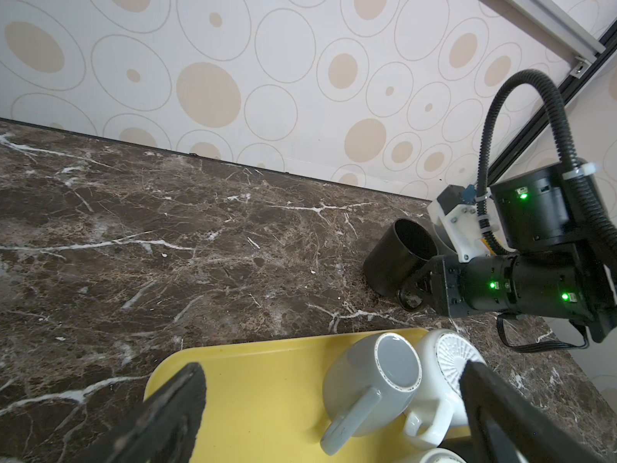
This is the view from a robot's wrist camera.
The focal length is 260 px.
On which side of the black mug at (387,269), right or left as the camera sees it, should a brace go so it doesn't tip when the gripper pushes it sideways?
Answer:
right
If someone wants to set a spoon beside the black mug at (387,269) on the side opposite the gripper, which side, right or left, in the camera's view should they use?
Answer:
right
If detections are sorted by top-left-origin y in ascending order, which comes first, the black mug at (387,269) or the grey mug at (371,380)?
Answer:
the black mug
